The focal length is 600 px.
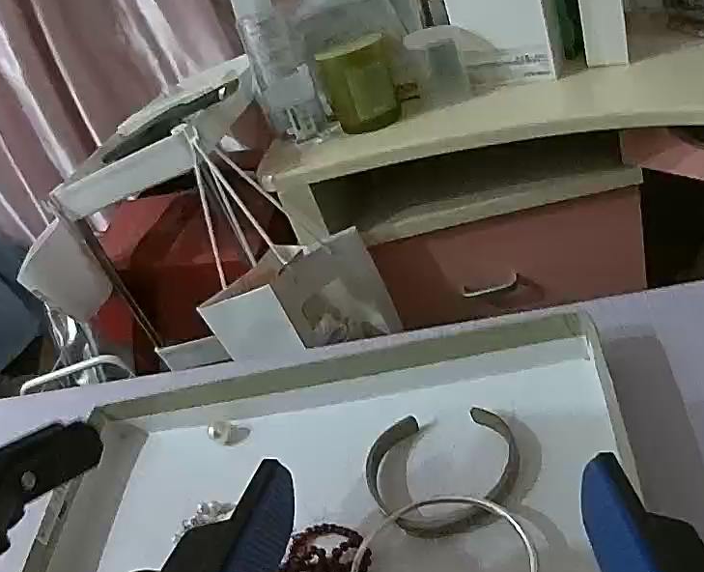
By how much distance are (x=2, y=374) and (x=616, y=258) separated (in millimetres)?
1102

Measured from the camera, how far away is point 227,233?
650 millimetres

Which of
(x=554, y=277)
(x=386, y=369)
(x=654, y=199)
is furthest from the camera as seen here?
(x=554, y=277)

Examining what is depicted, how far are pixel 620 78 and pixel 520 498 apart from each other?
0.500 meters

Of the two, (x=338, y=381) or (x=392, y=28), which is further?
(x=392, y=28)

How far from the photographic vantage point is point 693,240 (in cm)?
79.1

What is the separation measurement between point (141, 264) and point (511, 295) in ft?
1.490

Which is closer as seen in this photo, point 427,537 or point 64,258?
point 427,537

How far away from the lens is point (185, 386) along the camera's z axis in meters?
0.333

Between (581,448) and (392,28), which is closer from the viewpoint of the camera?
(581,448)

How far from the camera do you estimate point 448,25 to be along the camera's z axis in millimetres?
604

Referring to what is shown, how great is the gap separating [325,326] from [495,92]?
1.041 ft

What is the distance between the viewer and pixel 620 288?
674 millimetres

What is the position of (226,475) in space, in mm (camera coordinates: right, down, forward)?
(-68, 98, 298)

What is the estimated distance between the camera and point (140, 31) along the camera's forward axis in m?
0.906

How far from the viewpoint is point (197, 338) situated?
751 mm

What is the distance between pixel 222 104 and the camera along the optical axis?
0.611m

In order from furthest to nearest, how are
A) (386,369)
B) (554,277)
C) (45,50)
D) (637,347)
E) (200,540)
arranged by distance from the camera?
(45,50)
(554,277)
(386,369)
(637,347)
(200,540)

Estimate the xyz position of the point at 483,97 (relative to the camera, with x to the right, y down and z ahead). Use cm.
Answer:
(13.9, -20.8, 61.8)

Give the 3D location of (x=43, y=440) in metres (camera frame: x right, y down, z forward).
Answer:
(-0.110, 0.051, 0.185)

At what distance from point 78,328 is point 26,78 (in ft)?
1.451

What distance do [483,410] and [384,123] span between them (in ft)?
1.444

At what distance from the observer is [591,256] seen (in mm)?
651
